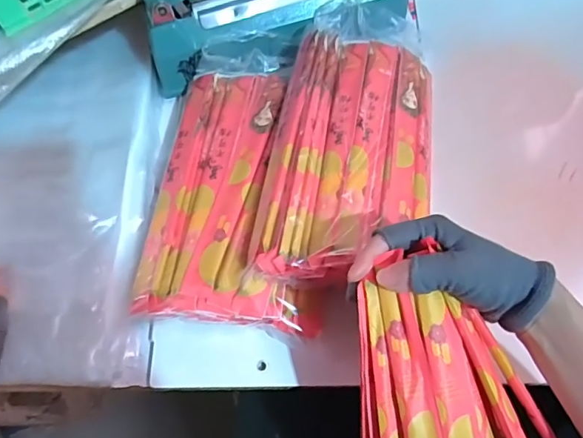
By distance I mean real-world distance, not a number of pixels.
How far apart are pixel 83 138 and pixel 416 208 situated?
0.372 meters

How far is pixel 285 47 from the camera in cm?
55.1

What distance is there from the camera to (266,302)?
16.21 inches

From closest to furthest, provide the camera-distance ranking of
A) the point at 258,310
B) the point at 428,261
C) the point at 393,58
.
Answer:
the point at 428,261 → the point at 258,310 → the point at 393,58

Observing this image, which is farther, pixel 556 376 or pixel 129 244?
pixel 129 244

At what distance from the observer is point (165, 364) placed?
1.424ft

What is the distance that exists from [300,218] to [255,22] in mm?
243

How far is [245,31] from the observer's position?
0.524 m

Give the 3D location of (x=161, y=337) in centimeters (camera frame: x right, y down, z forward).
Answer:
(-12.3, 11.3, 44.6)

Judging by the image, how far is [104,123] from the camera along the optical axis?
537 mm

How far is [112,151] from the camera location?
52.0 cm

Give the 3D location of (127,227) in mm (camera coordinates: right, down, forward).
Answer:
(-168, 9, 485)

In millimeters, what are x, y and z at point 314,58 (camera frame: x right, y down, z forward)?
(23, -165, 494)

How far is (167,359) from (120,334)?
0.165 feet

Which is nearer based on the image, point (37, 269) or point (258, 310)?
point (258, 310)

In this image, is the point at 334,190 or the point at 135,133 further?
the point at 135,133

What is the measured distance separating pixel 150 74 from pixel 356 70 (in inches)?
9.47

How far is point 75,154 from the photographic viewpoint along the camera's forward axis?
0.533 m

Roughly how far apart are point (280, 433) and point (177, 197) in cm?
24.9

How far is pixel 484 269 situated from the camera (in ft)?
1.019

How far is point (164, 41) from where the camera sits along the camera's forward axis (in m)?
0.515

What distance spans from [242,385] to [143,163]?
0.844 ft

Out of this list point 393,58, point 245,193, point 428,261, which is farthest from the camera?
point 393,58
